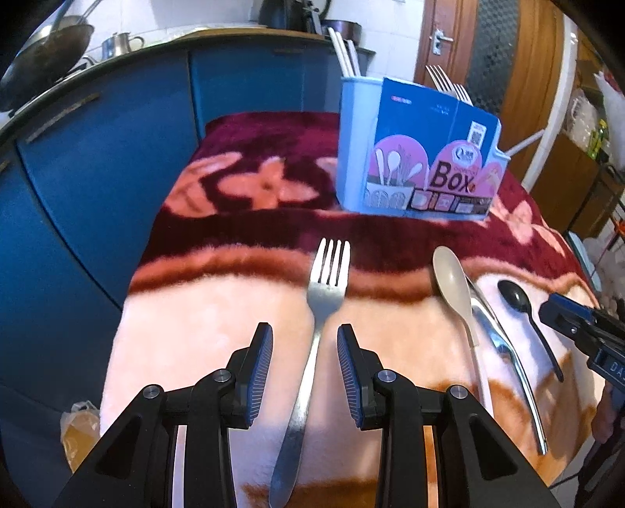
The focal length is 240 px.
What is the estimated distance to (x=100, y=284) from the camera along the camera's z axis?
380 mm

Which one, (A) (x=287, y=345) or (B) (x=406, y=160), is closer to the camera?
(A) (x=287, y=345)

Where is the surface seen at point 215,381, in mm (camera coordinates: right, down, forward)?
(-32, 40, 75)

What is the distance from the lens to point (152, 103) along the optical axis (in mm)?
312

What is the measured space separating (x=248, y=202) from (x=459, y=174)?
0.205 meters

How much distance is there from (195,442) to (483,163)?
27.5 centimetres

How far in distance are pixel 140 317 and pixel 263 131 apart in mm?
314

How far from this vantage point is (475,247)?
0.188 metres

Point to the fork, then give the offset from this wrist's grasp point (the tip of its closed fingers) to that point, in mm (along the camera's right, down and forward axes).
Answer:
(326,281), offset (13, -25, 25)

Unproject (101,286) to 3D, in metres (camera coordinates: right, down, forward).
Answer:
(-0.449, 0.042, 0.384)

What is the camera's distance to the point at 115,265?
40.7cm

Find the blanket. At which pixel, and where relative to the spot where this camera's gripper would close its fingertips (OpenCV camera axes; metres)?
(219,313), offset (-0.054, -0.006, 0.010)

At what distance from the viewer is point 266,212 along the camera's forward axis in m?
0.201

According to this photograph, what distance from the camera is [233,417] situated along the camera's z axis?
2.49 inches

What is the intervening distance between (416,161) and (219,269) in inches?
6.82

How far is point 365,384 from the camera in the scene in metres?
0.073

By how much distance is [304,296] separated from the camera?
15.1 cm

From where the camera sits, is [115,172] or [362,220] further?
[115,172]

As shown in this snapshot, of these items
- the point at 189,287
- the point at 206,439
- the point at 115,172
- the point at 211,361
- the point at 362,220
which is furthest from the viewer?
the point at 115,172

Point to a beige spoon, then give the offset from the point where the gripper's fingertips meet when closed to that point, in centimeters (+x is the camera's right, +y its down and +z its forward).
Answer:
(453, 281), offset (10.6, -2.4, 2.0)
